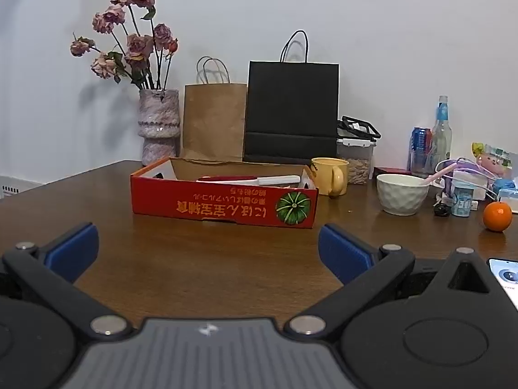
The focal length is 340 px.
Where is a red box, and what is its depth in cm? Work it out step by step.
Position in the image: (167, 190)
Endpoints: (130, 187), (317, 197)
Span in pixels = √((317 - 130)² + (197 - 187)²) = 187 px
Physical span ≈ 32.5 cm
Distance = focal length × physical span / span in pixels = 340 × 32.5 / 187 = 59.1 cm
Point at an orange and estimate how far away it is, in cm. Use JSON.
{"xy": [498, 214], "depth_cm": 45.4}
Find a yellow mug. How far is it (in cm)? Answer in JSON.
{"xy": [328, 171], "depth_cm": 75.5}
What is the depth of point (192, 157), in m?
1.043
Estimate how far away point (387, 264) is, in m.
0.076
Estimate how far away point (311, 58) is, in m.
0.975
